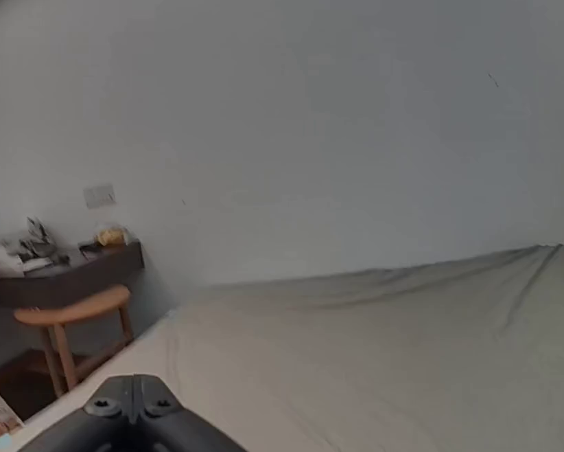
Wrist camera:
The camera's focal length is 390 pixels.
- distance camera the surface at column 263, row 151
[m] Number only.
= 1.569
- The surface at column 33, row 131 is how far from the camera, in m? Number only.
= 1.724
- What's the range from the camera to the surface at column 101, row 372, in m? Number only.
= 0.941
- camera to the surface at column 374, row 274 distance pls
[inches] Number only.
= 59.9
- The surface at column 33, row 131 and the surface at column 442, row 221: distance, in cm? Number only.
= 200.6
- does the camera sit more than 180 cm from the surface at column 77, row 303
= no
